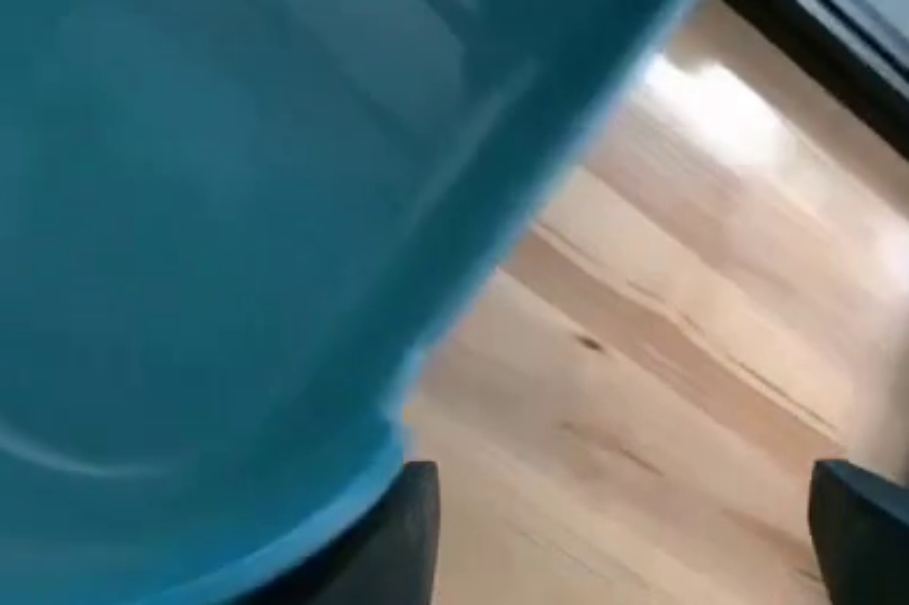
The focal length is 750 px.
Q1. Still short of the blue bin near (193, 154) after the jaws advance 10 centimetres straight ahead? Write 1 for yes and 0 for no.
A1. 0

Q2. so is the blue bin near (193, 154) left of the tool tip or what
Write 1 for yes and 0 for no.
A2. 1

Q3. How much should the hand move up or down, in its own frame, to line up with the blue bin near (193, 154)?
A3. up by 4.0 centimetres

